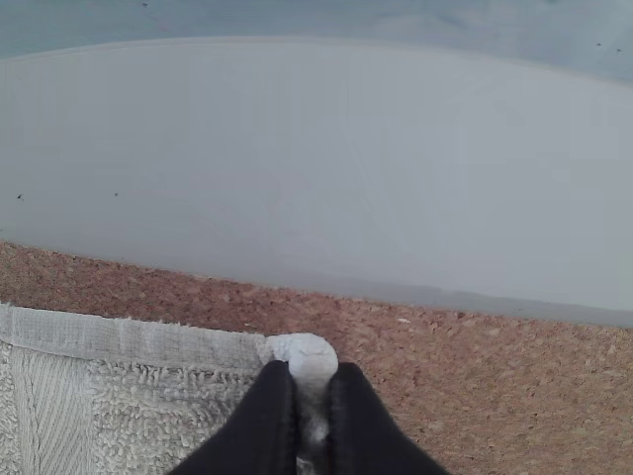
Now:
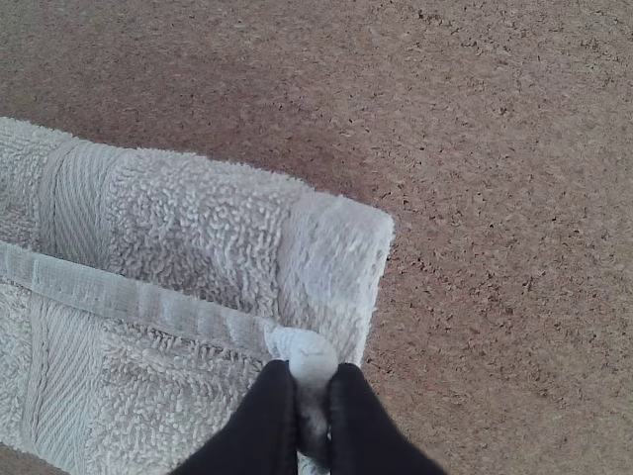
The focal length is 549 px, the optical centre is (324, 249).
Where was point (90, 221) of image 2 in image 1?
out of view
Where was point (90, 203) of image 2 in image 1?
out of view
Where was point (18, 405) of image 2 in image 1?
moved
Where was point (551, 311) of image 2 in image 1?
out of view
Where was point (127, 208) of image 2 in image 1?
out of view
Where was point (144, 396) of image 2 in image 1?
moved
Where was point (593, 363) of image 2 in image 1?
out of view
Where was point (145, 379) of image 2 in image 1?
moved
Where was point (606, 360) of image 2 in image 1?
out of view
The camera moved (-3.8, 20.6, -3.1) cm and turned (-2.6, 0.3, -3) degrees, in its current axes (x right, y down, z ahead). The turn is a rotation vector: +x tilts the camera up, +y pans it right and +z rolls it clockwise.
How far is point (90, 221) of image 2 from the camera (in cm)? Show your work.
In image 1: out of view, so can't triangulate
Estimated depth ≈ 12.4 cm
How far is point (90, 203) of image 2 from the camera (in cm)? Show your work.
In image 1: out of view, so can't triangulate
Estimated depth ≈ 12.3 cm
